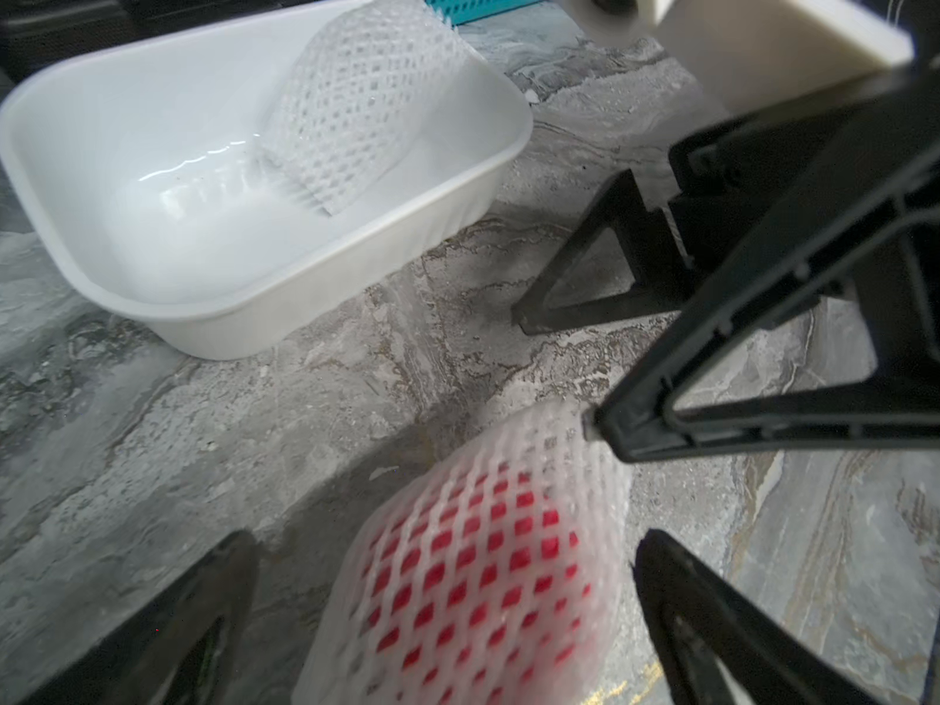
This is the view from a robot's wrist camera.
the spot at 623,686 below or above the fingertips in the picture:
below
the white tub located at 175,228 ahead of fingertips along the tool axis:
6.7 in
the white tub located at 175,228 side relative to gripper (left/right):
left
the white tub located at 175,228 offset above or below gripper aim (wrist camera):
up 1.4 in
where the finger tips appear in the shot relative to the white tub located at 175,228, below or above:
below
